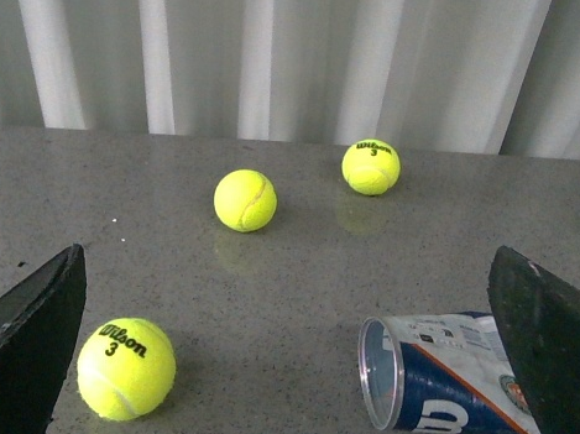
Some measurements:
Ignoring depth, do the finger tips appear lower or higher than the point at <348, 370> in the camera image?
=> higher
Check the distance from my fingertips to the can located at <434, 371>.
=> ~25.9 centimetres
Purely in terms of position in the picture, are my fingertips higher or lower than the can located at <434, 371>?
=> higher
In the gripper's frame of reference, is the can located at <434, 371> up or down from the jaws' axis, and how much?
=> down: 19.7 centimetres
